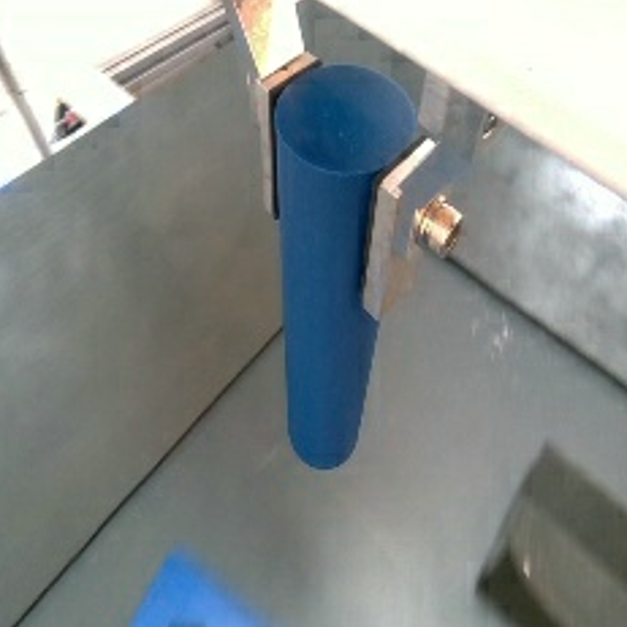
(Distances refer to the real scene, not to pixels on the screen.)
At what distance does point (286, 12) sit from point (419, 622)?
1.070 ft

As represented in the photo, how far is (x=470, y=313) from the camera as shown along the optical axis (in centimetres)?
47.1

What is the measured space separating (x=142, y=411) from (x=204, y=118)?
0.211 m

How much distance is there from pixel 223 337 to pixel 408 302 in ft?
0.674

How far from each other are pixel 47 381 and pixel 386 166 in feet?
1.038

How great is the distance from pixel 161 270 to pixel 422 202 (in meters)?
0.311

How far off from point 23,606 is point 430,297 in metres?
0.432

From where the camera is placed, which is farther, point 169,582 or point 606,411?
point 606,411

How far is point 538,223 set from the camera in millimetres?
457

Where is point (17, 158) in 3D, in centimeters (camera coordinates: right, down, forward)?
(-30.5, -12.0, 43.1)

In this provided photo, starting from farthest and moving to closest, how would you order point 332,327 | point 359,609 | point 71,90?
1. point 71,90
2. point 359,609
3. point 332,327

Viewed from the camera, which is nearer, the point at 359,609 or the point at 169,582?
the point at 169,582

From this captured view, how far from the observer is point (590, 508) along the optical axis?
0.340 metres

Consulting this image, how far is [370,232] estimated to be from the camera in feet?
0.433

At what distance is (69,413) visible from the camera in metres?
0.335

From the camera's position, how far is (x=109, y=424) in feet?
1.159

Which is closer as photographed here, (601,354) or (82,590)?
(82,590)

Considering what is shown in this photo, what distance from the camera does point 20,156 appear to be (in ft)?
1.410

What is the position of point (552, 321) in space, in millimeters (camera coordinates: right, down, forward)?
(250, 7, 446)

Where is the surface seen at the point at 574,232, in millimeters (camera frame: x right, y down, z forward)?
(270, -63, 442)

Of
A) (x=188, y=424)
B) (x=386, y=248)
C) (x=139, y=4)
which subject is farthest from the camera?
(x=139, y=4)

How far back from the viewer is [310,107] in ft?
0.428

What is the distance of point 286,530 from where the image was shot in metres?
0.355
